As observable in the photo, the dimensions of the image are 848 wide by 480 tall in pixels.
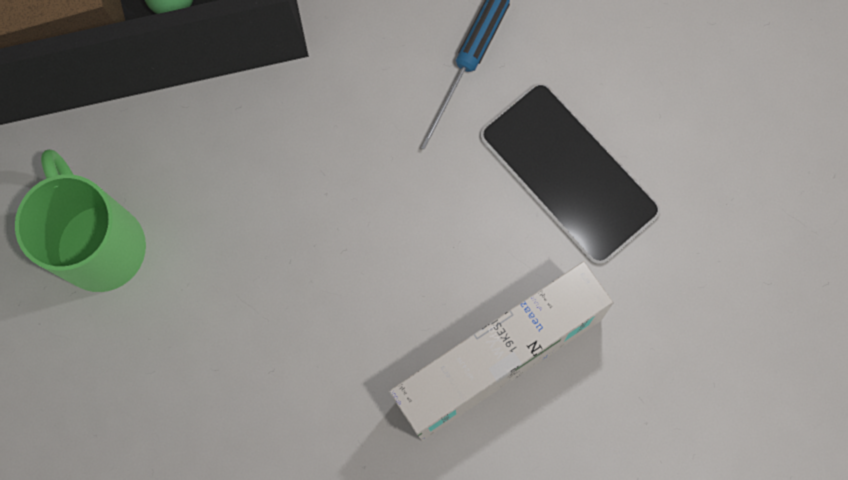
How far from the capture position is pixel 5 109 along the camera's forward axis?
1024 mm

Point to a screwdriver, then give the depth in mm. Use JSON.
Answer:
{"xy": [475, 46], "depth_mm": 1032}

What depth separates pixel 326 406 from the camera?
0.99 metres

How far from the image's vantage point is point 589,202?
101.1cm

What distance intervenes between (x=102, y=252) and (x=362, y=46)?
0.947 feet

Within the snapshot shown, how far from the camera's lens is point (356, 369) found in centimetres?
99.8

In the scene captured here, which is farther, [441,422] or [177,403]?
[177,403]

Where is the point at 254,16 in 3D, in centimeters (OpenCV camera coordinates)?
(-13.2, -17.4, 95.3)

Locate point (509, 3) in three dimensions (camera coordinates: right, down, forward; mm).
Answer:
(73, -202, 1048)

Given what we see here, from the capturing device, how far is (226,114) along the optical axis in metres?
1.05

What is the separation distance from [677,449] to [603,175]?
0.754 feet

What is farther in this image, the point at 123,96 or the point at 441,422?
the point at 123,96

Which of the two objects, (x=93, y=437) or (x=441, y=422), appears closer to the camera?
(x=441, y=422)

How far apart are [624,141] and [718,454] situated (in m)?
0.27

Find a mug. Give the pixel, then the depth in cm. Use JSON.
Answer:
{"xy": [78, 229], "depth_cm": 102.8}

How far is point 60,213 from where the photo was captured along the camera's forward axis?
1.00m

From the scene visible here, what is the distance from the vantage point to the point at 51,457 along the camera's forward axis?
3.256ft

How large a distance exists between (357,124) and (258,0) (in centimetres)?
15.0

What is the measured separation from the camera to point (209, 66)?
1030mm
